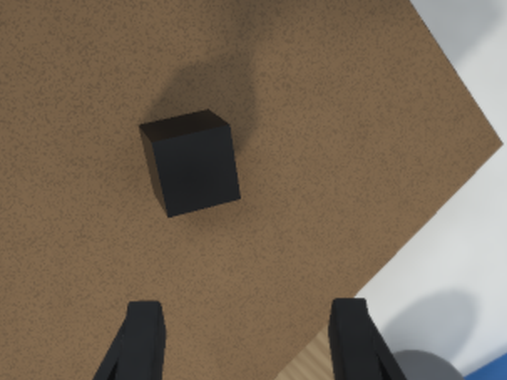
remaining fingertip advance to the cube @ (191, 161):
0.060 metres
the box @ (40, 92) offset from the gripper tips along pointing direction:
0.076 metres
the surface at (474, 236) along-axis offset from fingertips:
0.171 metres
